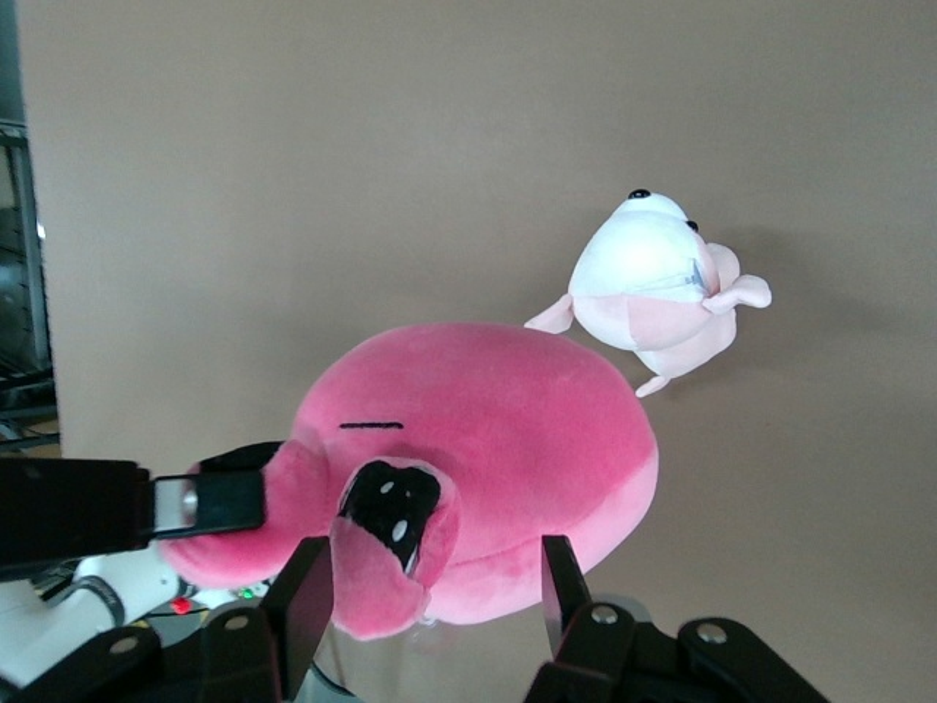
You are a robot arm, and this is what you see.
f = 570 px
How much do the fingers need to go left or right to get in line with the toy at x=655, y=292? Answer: Right by 0.134 m.
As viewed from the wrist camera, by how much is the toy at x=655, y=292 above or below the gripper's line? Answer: Up by 0.075 m.
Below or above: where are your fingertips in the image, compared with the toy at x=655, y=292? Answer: Below.
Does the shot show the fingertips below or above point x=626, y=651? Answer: Above.
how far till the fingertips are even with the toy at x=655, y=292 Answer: Approximately 0.221 m.
